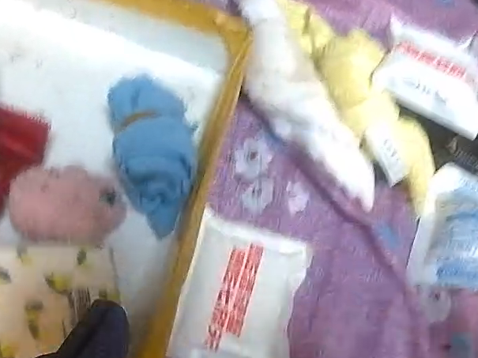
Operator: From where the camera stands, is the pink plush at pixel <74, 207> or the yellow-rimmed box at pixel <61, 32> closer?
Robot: The pink plush
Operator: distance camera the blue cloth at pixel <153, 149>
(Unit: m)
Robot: 0.21 metres
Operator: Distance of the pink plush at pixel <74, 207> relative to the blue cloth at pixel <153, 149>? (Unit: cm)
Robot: 5 centimetres
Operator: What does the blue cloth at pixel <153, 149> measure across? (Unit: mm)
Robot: 37 millimetres
